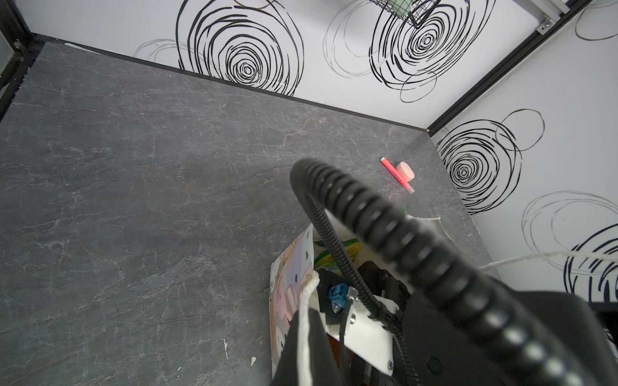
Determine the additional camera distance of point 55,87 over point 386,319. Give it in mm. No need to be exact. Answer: Roughly 206 mm
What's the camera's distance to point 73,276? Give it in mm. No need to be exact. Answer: Roughly 287 mm
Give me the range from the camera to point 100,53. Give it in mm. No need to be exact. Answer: Roughly 468 mm
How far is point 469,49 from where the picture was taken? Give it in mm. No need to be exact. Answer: Roughly 643 mm
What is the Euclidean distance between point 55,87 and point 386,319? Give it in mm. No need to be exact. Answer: Roughly 620 mm
